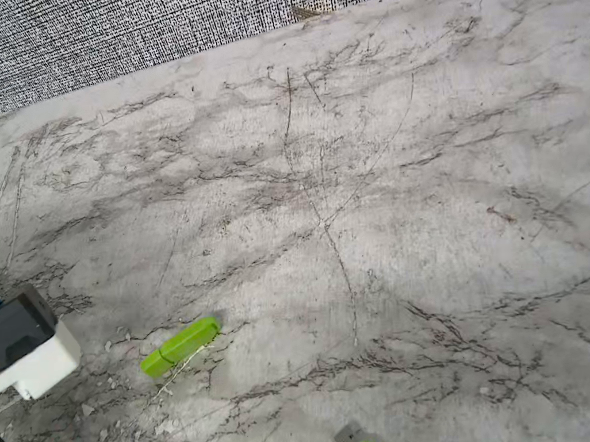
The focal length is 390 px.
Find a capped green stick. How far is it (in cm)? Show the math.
Location: (180, 348)
Edges: (145, 373), (218, 321)
Size in pixels = √((218 - 145)² + (373 - 321)²) = 90 px
True size ≈ 6.4 cm
Distance from the camera = focal length × true size / size in pixels = 390 × 6.4 / 90 = 27.7 cm
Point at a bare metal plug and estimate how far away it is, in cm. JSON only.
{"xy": [350, 437], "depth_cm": 23.1}
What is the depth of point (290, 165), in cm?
35.5
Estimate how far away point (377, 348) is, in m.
0.25
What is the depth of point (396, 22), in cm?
40.2
